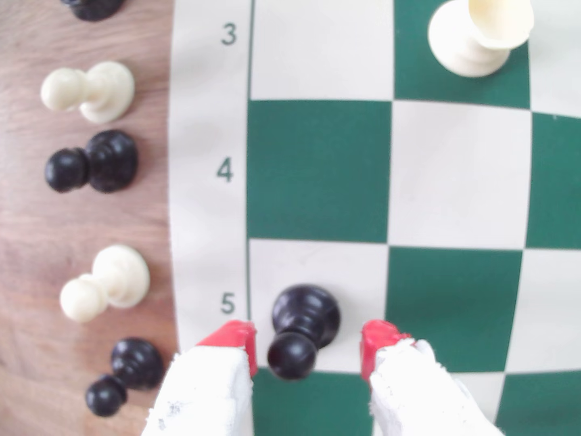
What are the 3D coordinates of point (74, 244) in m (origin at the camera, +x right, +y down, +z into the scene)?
(-0.068, 0.008, 0.143)

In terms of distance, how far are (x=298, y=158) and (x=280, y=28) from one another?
0.114 feet

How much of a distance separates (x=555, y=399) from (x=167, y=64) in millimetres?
152

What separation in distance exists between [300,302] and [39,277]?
91 millimetres

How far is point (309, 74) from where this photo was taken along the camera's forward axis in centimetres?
12.1

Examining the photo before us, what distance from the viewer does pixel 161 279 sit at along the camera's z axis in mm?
140

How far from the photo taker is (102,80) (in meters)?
0.12

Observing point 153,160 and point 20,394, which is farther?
point 20,394

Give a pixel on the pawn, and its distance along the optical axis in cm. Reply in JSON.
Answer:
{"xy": [304, 318], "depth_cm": 12.2}

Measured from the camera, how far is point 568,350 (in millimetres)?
122

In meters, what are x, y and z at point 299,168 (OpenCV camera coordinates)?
(0.002, -0.013, 0.126)

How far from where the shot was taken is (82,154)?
11.5 cm

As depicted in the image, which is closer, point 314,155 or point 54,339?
point 314,155

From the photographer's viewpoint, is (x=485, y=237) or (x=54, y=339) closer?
(x=485, y=237)

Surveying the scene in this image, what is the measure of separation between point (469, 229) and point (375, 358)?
0.150 ft

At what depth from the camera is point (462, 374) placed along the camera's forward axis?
0.13m

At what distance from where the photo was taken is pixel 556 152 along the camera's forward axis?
11.4 cm

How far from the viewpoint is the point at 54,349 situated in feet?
0.50
